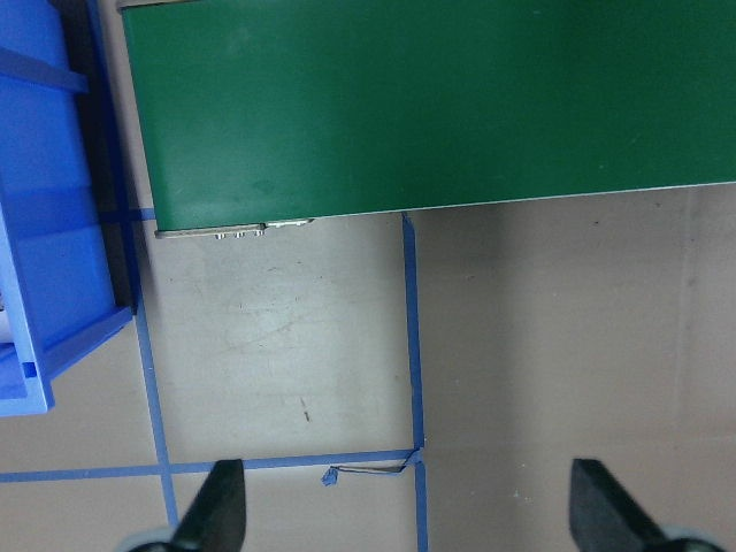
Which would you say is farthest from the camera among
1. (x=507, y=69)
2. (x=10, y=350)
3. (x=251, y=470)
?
(x=251, y=470)

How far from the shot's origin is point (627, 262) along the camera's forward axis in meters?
0.463

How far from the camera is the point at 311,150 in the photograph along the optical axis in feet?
1.226

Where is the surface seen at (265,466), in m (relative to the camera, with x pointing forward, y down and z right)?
(0.500, 0.176, -0.099)

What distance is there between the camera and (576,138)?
0.373 metres

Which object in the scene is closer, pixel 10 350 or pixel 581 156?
pixel 581 156

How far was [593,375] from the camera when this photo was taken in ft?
1.590

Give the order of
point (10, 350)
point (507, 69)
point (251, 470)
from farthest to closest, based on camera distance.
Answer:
point (251, 470) > point (10, 350) > point (507, 69)

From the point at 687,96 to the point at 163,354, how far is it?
1.513 ft

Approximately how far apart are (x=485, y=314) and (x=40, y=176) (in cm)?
36.1

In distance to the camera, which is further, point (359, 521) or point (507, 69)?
point (359, 521)

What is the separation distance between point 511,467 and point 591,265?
20.3 centimetres

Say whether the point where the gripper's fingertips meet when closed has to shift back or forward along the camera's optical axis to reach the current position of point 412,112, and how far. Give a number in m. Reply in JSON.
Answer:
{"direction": "forward", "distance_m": 0.209}

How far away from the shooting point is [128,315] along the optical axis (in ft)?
1.508

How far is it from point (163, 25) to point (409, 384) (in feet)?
1.125

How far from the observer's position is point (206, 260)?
0.460m

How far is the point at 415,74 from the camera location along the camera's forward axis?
0.364 meters

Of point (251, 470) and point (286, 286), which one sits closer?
point (286, 286)

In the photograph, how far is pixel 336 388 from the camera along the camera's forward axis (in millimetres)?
485

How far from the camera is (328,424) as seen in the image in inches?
19.38

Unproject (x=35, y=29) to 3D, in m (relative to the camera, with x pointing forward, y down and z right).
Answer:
(0.374, -0.176, -0.237)

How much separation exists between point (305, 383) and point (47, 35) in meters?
0.341

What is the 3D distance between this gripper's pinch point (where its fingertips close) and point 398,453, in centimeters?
35.4

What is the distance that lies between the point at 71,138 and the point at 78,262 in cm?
9.8

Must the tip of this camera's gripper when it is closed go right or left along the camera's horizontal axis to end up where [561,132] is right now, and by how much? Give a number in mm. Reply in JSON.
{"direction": "right", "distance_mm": 121}

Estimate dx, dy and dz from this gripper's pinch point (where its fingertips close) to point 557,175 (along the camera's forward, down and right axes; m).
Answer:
(0.217, -0.130, 0.119)

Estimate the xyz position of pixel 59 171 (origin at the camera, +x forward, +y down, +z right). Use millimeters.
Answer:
(393, -79, -230)
